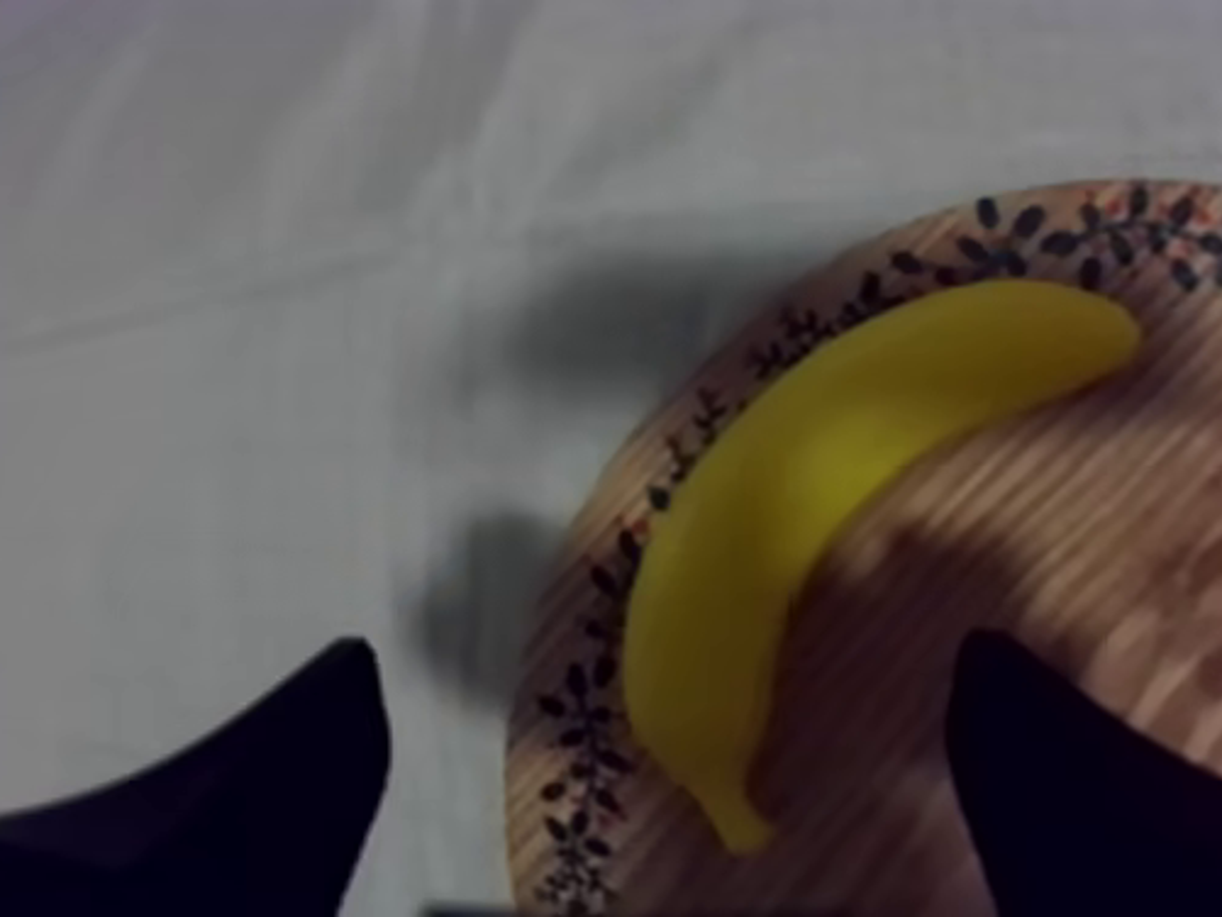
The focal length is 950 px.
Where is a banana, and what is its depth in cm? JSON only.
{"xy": [832, 488], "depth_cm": 18.5}
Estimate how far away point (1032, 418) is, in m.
0.210
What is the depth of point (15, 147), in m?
0.337
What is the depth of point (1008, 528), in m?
0.211
